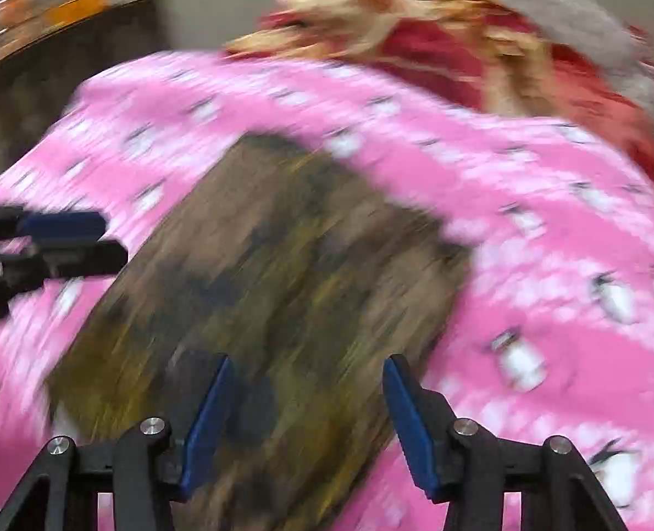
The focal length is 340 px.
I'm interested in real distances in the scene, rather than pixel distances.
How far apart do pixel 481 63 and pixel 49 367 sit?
0.848 metres

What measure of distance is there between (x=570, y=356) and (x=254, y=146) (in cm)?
32.1

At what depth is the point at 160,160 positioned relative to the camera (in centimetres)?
36.3

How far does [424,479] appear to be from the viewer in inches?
2.54

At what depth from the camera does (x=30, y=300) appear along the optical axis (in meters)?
0.226

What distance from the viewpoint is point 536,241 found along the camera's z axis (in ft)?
0.814

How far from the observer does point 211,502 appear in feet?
0.443

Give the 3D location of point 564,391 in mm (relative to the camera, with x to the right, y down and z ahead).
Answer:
(163, 84, 175)

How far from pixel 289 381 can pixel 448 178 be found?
0.762 feet

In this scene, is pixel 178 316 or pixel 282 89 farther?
pixel 282 89

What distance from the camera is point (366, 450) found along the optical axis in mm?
159

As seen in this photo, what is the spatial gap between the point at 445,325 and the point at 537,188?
0.643 feet

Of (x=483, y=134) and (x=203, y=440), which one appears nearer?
(x=203, y=440)

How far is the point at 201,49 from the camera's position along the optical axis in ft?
4.677

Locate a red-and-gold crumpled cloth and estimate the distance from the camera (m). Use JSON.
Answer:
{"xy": [424, 20], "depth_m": 0.583}

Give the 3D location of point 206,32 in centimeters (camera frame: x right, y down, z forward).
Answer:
(-59.5, -120.3, 134.1)

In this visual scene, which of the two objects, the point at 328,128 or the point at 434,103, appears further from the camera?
the point at 434,103

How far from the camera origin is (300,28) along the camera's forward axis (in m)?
0.585
